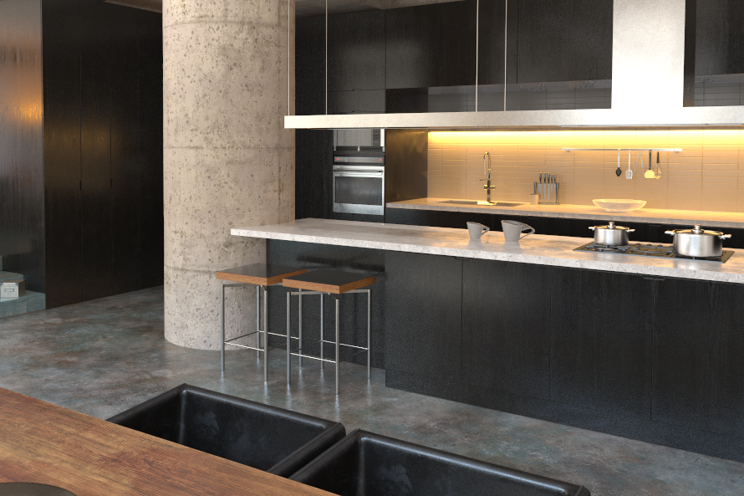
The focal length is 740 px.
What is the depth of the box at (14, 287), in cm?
694.6
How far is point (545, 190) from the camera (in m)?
7.855
